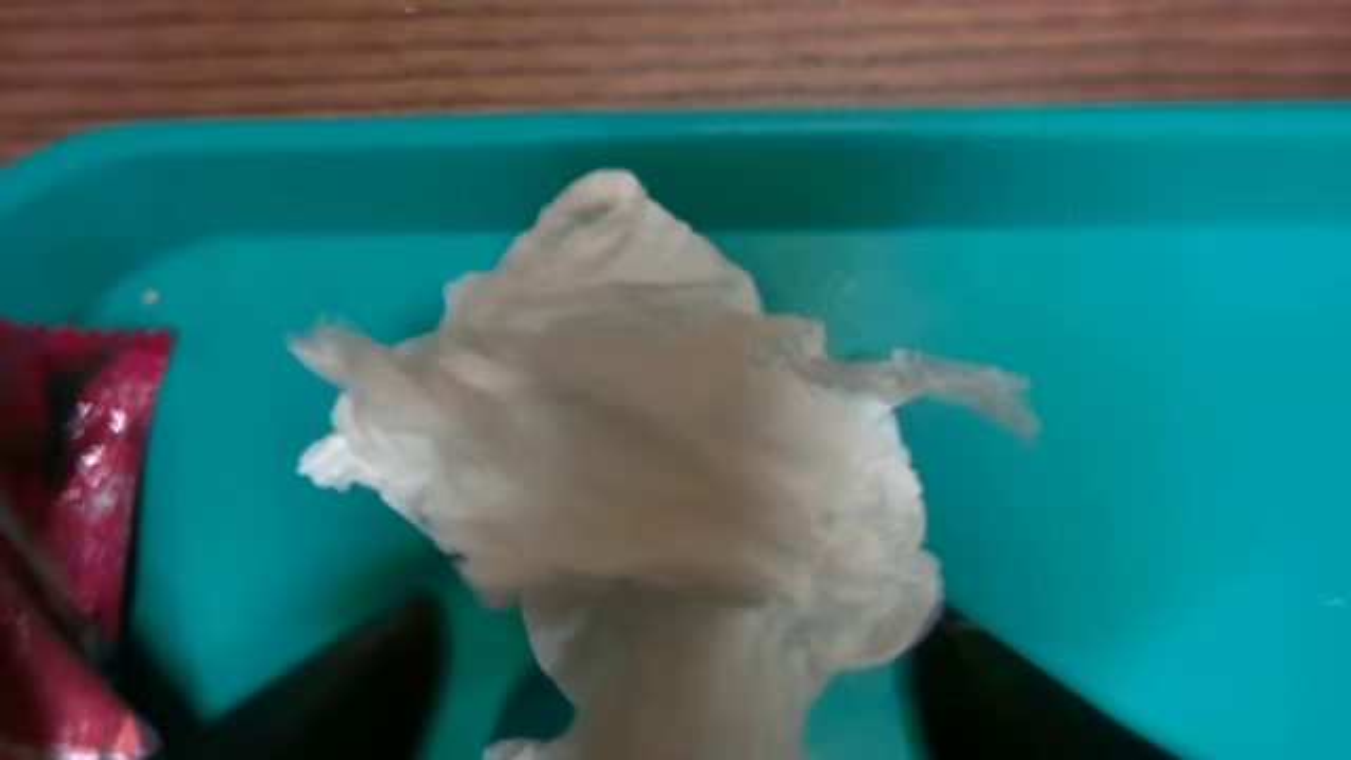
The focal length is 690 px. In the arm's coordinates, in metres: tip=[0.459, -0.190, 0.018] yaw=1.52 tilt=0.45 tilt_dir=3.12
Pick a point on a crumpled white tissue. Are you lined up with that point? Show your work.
Crumpled white tissue: at (632, 476)
Going straight down, the gripper lands at: (670, 624)
Offset right in the picture: about -0.005 m
Offset up in the picture: about 0.021 m
Picture right, in the arm's axes = (cos(yaw), sin(yaw)) = (cos(1.52), sin(1.52)) = (0.051, 0.999)
Picture up, in the arm's axes = (-sin(yaw), cos(yaw)) = (-0.999, 0.051)
Move = offset right * picture right + offset up * picture up = -0.005 * (0.051, 0.999) + 0.021 * (-0.999, 0.051) = (-0.021, -0.004) m
Target = tip + move = (0.459, -0.190) + (-0.021, -0.004) = (0.438, -0.194) m
Distance to move = sqrt((-0.021)^2 + (-0.004)^2) = 0.021 m
Lined up (within 0.02 m)? 0.021 >= 0.02, so no
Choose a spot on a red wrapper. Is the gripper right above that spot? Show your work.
Red wrapper: at (77, 526)
Going straight down, the gripper lands at: (670, 624)
Offset right in the picture: about -0.092 m
Offset up in the picture: about 0.009 m
Picture right, in the arm's axes = (cos(yaw), sin(yaw)) = (cos(1.52), sin(1.52)) = (0.051, 0.999)
Picture up, in the arm's axes = (-sin(yaw), cos(yaw)) = (-0.999, 0.051)
Move = offset right * picture right + offset up * picture up = -0.092 * (0.051, 0.999) + 0.009 * (-0.999, 0.051) = (-0.014, -0.091) m
Target = tip + move = (0.459, -0.190) + (-0.014, -0.091) = (0.445, -0.281) m
Distance to move = sqrt((-0.014)^2 + (-0.091)^2) = 0.092 m
Lined up (within 0.02 m)? 0.092 >= 0.02, so no
